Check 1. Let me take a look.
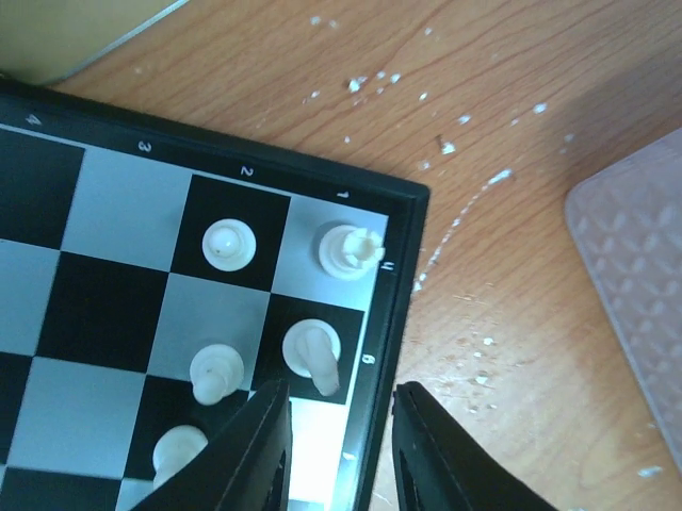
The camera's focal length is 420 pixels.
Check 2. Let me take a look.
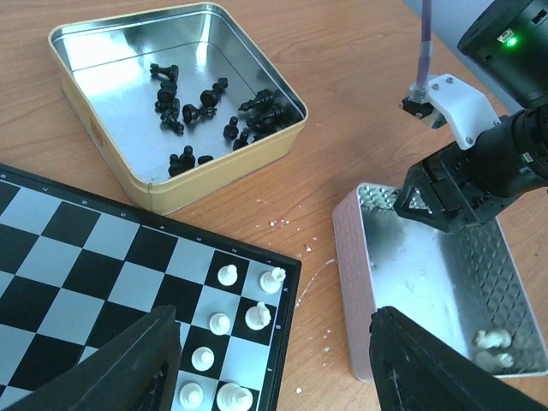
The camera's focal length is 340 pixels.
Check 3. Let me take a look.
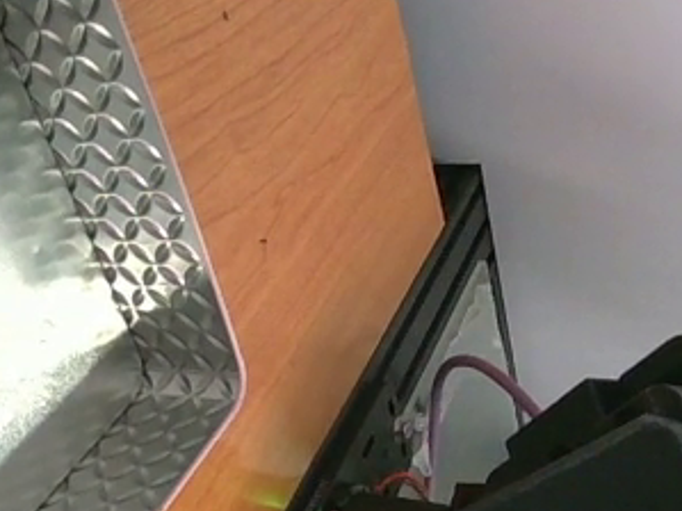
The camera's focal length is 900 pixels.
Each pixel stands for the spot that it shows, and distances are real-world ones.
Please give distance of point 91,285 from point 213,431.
Roughly 65 millimetres.

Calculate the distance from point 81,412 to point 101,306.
Roughly 37 millimetres.

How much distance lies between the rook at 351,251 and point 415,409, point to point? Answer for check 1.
Roughly 46 millimetres.

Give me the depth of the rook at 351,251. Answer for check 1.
Roughly 112 millimetres.

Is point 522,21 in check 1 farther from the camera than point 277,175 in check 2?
No.

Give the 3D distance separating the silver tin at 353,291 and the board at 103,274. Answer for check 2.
Roughly 206 millimetres.

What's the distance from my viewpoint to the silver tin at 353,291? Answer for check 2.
Roughly 297 millimetres.

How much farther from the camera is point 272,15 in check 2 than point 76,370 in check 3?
185 millimetres.

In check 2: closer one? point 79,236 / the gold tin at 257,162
Point 79,236.

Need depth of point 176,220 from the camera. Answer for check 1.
Roughly 128 millimetres.

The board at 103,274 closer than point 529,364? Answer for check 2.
Yes.

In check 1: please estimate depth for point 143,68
Roughly 143 millimetres.

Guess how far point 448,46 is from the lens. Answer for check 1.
Roughly 163 millimetres.

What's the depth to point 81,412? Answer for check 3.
Roughly 297 millimetres.

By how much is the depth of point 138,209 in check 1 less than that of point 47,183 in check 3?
160 millimetres.

